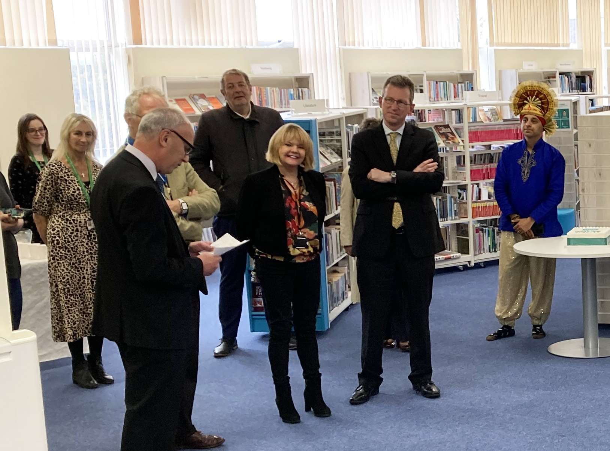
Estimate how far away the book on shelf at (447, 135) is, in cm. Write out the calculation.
Opposite edges: (433, 125), (462, 143)
Real span ≈ 34.7 cm
Apparent span = sqrt((462 - 433)^2 + (143 - 125)^2) = 34 px
Focal length ≈ 720 px
Distance from the camera = focal length * real span / apparent span = 720 * 34.7 / 34 = 734.8 cm
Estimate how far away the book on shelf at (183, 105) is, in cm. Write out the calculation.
Opposite edges: (174, 97), (201, 113)
Real span ≈ 36.8 cm
Apparent span = sqrt((201 - 174)^2 + (113 - 97)^2) = 31 px
Distance from the camera = focal length * real span / apparent span = 720 * 36.8 / 31 = 854.7 cm
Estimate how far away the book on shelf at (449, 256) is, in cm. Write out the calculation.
Opposite edges: (434, 258), (460, 254)
Real span ≈ 27.3 cm
Apparent span = sqrt((460 - 434)^2 + (258 - 254)^2) = 26 px
Distance from the camera = focal length * real span / apparent span = 720 * 27.3 / 26 = 756.0 cm
